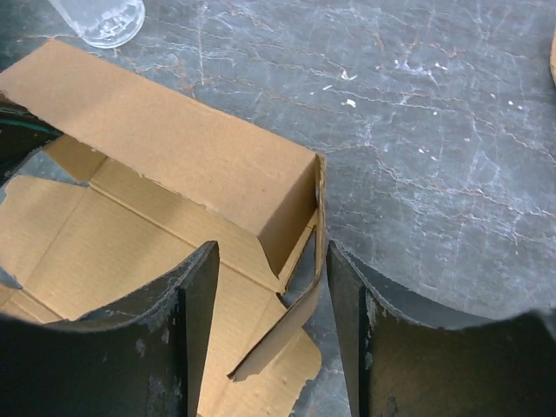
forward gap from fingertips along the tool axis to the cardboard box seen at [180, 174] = 23 millimetres
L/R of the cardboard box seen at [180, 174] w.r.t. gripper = Left
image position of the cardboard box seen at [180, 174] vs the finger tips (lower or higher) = Higher
